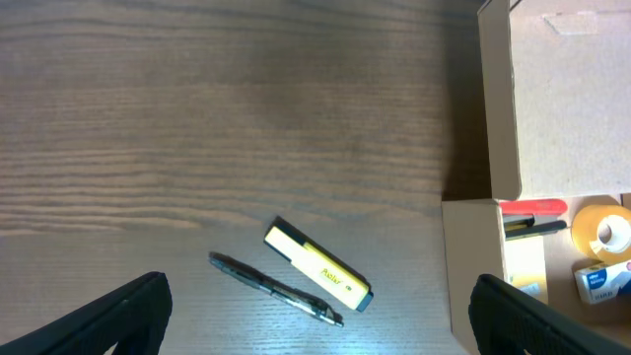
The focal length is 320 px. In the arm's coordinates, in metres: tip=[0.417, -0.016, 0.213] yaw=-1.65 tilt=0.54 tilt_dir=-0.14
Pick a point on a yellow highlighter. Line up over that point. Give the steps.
Yellow highlighter: pixel (286, 240)
Going straight down, the gripper lands at: (308, 231)
Gap right in the image ≈ -0.021 m
Gap up in the image ≈ -0.007 m
Image right, in the arm's axes = (cos(yaw), sin(yaw)) = (cos(-1.65), sin(-1.65)) = (-0.079, -0.997)
Image up, in the arm's axes = (-sin(yaw), cos(yaw)) = (0.997, -0.079)
Move = gap right × image right + gap up × image up = -0.021 × (-0.079, -0.997) + (-0.007) × (0.997, -0.079) = (-0.005, 0.021) m
Target = tip + move = (0.417, -0.016) + (-0.005, 0.021) = (0.412, 0.005) m
Length of the move = √((-0.005)² + 0.021²) = 0.022 m
Lined up already (within 0.02 m)? 0.022 ≥ 0.02, so no
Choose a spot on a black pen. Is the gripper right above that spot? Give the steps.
Black pen: pixel (292, 296)
Going straight down, the gripper lands at: (308, 231)
Gap right in the image ≈ -0.014 m
Gap up in the image ≈ -0.061 m
Image right, in the arm's axes = (cos(yaw), sin(yaw)) = (cos(-1.65), sin(-1.65)) = (-0.079, -0.997)
Image up, in the arm's axes = (-sin(yaw), cos(yaw)) = (0.997, -0.079)
Move = gap right × image right + gap up × image up = -0.014 × (-0.079, -0.997) + (-0.061) × (0.997, -0.079) = (-0.060, 0.019) m
Target = tip + move = (0.417, -0.016) + (-0.060, 0.019) = (0.357, 0.003) m
Length of the move = √((-0.060)² + 0.019²) = 0.063 m
Lined up (within 0.02 m)? 0.063 ≥ 0.02, so no
